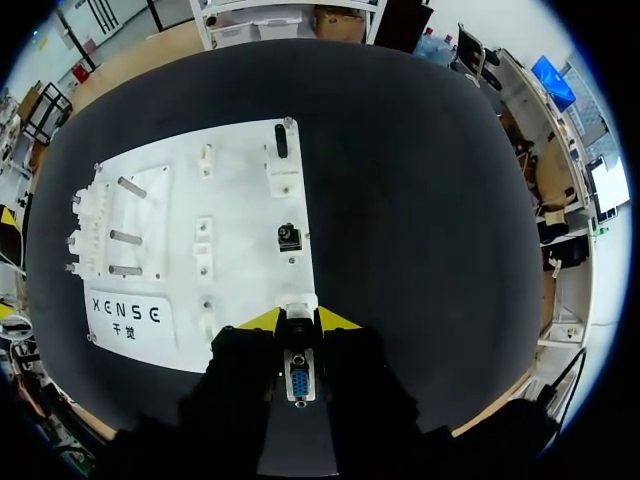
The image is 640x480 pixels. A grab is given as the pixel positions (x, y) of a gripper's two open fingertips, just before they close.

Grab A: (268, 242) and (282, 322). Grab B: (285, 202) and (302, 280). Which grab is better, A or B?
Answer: B

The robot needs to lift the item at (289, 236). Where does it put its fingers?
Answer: [[266, 243], [314, 238]]

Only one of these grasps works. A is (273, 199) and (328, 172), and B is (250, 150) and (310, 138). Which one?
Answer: B

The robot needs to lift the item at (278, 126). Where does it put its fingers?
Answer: [[263, 156], [303, 154]]

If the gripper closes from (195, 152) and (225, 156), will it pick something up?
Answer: Yes

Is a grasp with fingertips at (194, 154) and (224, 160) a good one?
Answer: Yes

